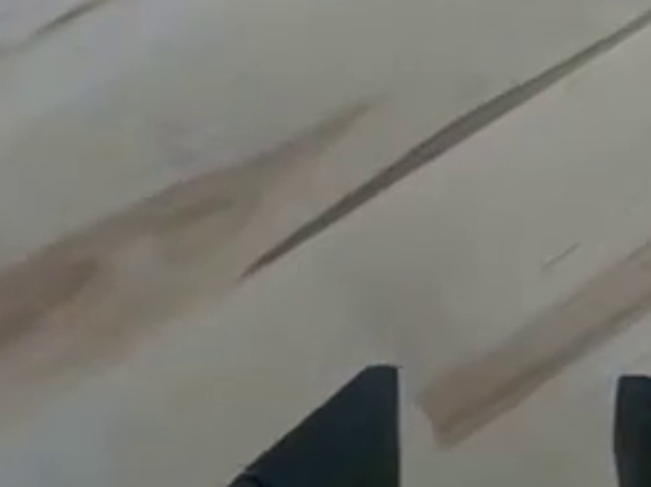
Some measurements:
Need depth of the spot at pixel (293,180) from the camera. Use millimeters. It's about 150 millimeters away.
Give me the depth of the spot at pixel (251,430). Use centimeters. Somewhere near 14.5 centimeters.
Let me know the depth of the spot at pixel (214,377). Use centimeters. Estimated at 14.6 centimeters.
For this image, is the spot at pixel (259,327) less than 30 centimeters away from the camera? yes
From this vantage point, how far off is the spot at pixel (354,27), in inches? The camera is 6.0 inches from the spot at pixel (354,27).
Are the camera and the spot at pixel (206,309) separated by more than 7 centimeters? yes
